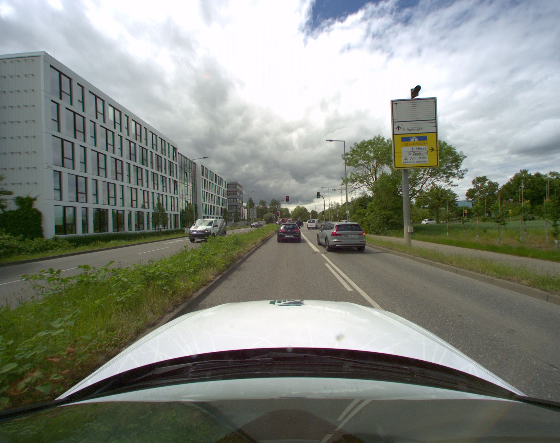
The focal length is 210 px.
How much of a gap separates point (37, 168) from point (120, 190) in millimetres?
9470

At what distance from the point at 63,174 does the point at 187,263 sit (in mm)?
27424

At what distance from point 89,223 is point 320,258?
29.3 meters

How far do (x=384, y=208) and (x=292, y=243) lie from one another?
1803 centimetres

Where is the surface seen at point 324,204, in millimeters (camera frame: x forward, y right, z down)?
(34493, 6705, -2556)

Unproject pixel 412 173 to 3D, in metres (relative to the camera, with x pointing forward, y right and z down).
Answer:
(22.51, 13.83, -4.92)

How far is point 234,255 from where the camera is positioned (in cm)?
678

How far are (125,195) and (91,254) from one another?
23.4m

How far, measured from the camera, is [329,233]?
10.1 meters

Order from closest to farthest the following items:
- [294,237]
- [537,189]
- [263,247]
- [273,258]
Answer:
[273,258]
[263,247]
[294,237]
[537,189]

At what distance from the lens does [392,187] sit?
22891mm

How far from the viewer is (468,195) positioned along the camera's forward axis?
44522 millimetres

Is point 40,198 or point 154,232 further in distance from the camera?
point 154,232

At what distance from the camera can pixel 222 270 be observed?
5.87 m

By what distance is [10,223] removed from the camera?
795 inches

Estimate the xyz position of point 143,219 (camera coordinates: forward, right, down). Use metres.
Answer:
(34.03, -22.75, -0.11)

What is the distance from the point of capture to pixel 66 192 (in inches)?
876

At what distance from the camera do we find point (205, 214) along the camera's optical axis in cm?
5992

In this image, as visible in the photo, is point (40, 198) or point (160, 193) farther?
point (160, 193)

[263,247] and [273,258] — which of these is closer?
[273,258]

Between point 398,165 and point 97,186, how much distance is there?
32696 millimetres

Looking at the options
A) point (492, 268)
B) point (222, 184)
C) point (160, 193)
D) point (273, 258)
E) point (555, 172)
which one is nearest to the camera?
point (492, 268)

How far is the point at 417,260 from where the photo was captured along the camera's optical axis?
7659mm
